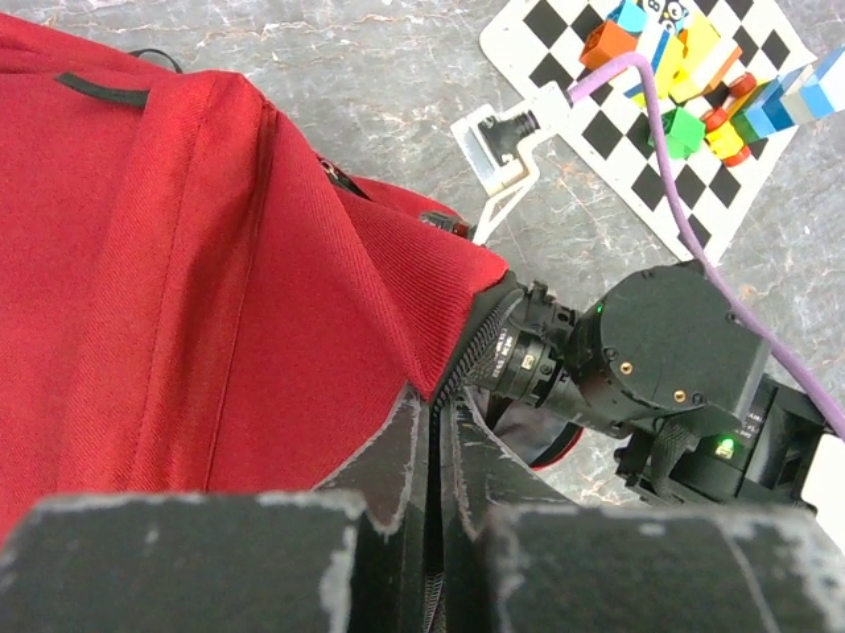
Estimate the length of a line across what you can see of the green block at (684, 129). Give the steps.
True size ≈ 4.6 cm
Opposite edges: (680, 109), (690, 155)
Size in pixels = sqrt((690 - 680)^2 + (155 - 109)^2) = 47 px
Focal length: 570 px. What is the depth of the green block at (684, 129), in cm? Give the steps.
Depth = focal length * true size / size in pixels = 570 * 4.6 / 47 = 55.8 cm
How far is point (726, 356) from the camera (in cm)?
21.3
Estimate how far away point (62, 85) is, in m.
0.33
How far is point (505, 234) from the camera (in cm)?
51.3
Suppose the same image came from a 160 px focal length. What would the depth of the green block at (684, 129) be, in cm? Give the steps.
Depth = focal length * true size / size in pixels = 160 * 4.6 / 47 = 15.7 cm
